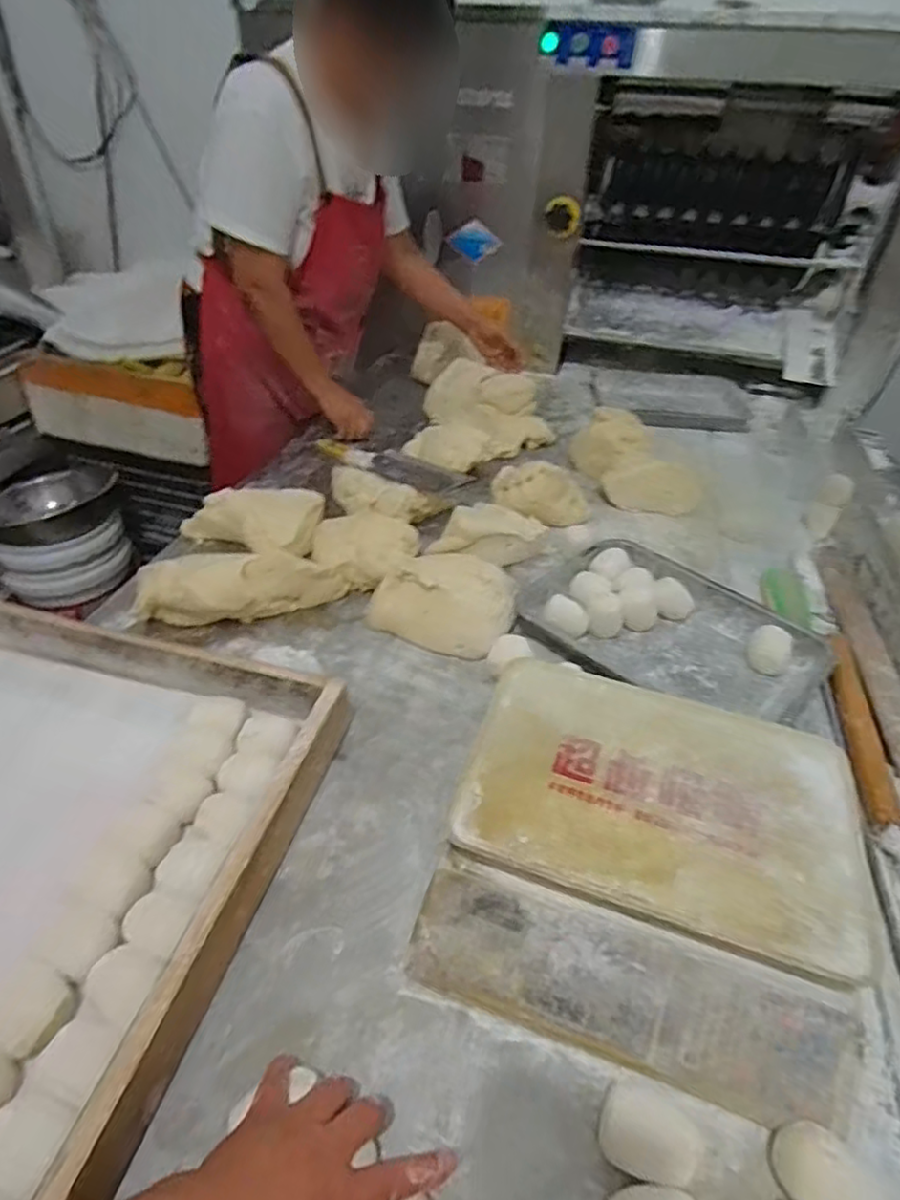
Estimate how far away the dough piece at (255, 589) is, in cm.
84.6
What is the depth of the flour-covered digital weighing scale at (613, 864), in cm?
56.8
